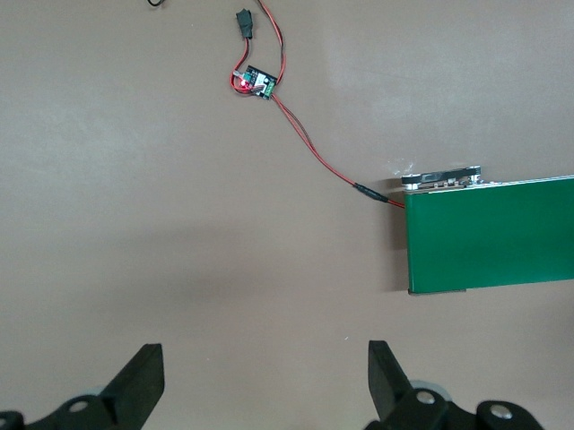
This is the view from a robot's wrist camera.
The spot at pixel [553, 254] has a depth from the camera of 49 centimeters.
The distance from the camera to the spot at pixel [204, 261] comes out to 59 centimeters.
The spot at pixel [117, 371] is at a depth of 63 centimeters.
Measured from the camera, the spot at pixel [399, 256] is 58 centimeters away.
